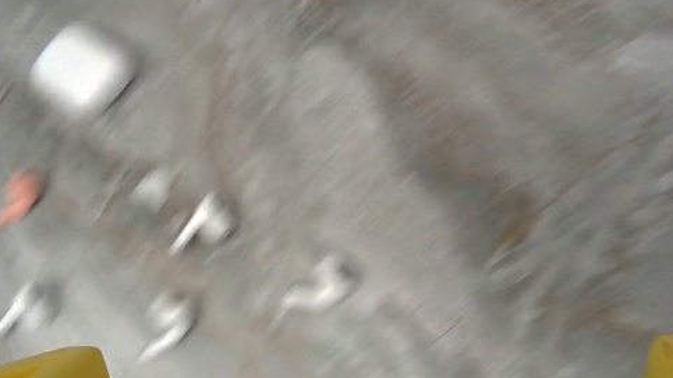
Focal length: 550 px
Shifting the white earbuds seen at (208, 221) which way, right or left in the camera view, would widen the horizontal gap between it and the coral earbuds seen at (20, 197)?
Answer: right
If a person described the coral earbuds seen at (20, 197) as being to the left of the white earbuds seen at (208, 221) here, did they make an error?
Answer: no
